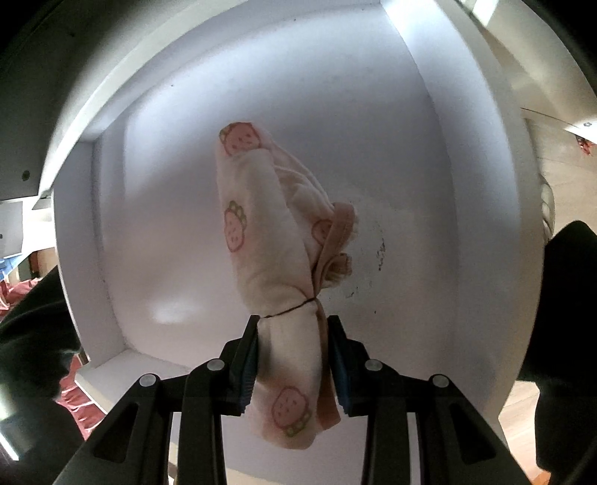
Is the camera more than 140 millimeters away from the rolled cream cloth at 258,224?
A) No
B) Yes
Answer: A) No
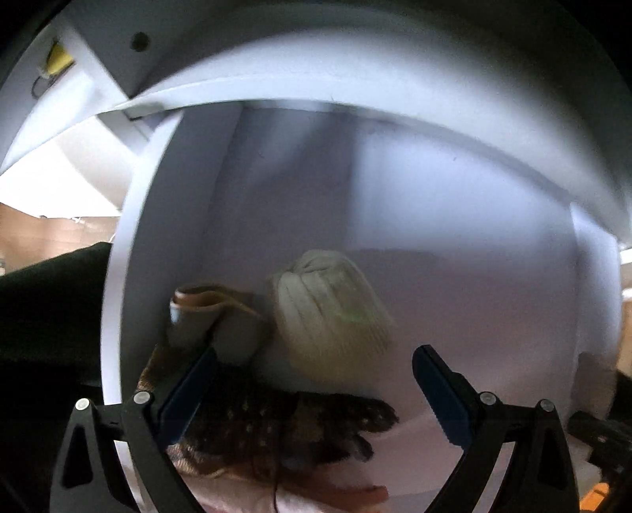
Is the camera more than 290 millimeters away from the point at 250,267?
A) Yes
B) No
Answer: B) No
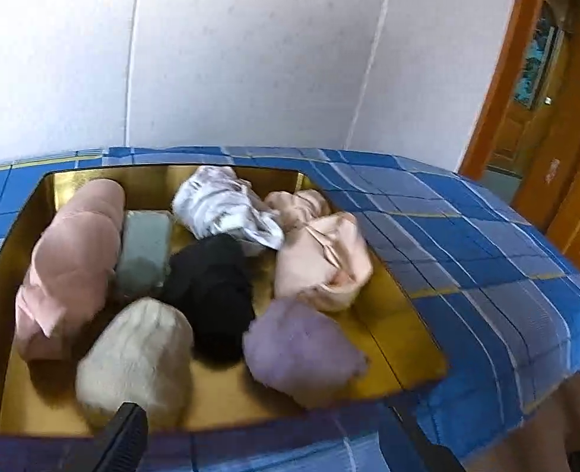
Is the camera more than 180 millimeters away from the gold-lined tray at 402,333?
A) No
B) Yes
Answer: B) Yes
